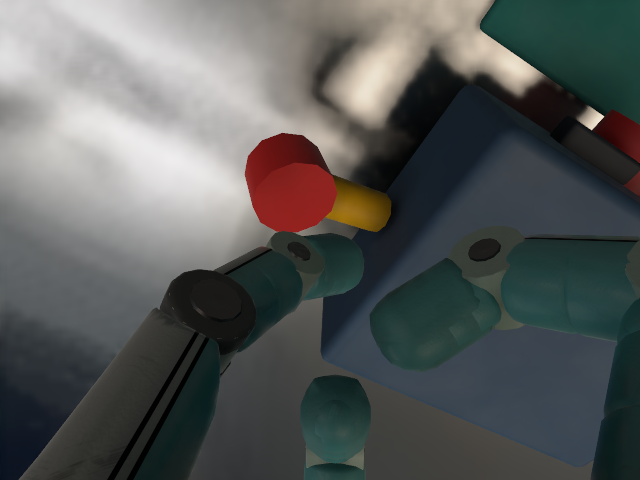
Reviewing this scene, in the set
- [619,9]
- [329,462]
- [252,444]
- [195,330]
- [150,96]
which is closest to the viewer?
[195,330]

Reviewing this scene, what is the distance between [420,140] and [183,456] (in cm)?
23.3

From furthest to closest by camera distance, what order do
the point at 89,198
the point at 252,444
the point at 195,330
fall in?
the point at 252,444
the point at 89,198
the point at 195,330

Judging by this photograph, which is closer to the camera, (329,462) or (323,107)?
(329,462)

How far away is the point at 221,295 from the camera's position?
0.084 meters

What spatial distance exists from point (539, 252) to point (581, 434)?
21.5cm

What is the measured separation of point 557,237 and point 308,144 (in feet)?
0.394

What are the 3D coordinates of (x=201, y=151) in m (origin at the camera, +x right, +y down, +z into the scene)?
(-0.073, -0.055, 0.271)

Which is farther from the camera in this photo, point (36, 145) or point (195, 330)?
point (36, 145)

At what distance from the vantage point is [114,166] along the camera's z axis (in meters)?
0.279

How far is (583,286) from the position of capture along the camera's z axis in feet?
0.241

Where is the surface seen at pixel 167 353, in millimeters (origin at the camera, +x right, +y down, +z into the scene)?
(-24, 18, 69)

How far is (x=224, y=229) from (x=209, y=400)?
0.782 ft

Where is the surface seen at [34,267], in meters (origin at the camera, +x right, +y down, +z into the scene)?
(-0.213, 0.021, 0.326)

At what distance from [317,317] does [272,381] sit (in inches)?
3.42

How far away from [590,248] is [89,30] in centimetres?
26.1

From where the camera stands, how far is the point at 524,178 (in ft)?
0.523

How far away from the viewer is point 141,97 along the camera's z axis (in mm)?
254

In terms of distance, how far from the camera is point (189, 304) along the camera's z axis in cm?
7.9

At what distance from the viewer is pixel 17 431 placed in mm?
442

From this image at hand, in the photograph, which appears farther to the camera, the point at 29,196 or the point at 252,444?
the point at 252,444

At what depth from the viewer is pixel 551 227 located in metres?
0.170

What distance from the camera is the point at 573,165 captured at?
15.8 cm
